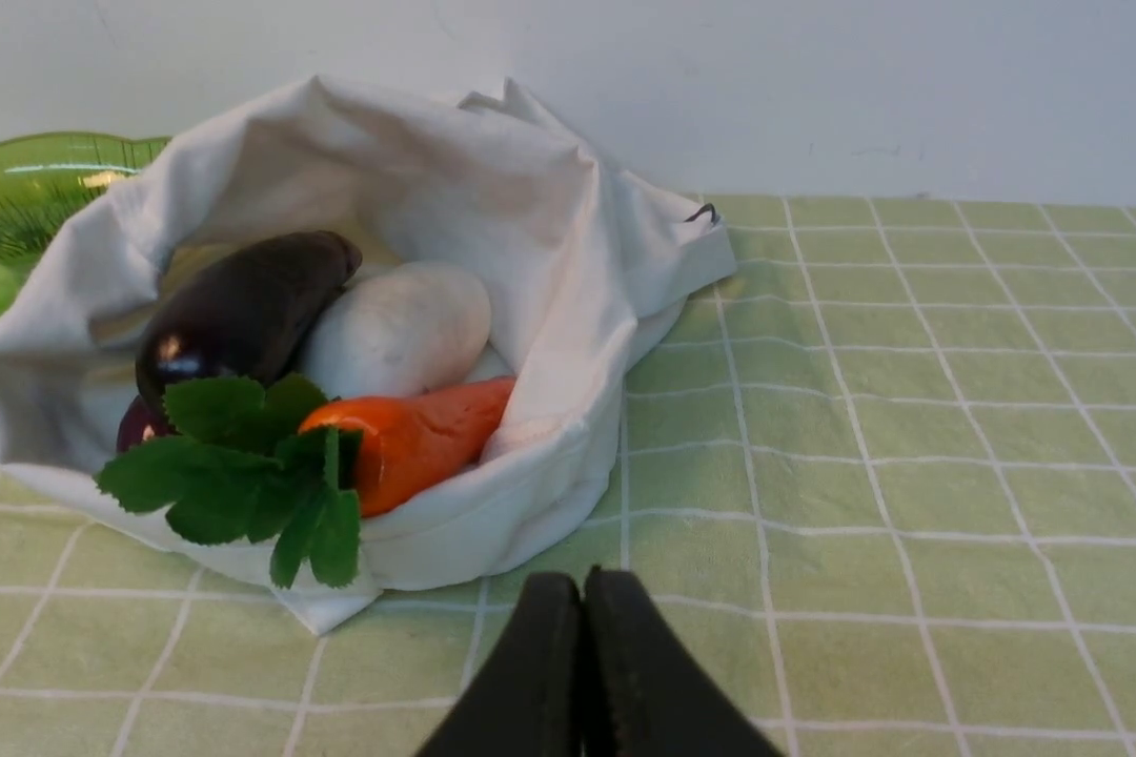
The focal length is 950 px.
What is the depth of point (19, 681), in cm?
30.2
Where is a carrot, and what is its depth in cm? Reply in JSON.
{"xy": [430, 429], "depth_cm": 30.9}
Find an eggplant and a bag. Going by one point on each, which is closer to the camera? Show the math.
Eggplant: at (229, 327), depth ≈ 30.2 cm
Bag: at (468, 180), depth ≈ 37.5 cm
Depths: 30.2 < 37.5
Closer: eggplant
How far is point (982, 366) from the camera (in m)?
0.451
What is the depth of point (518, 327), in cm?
40.0
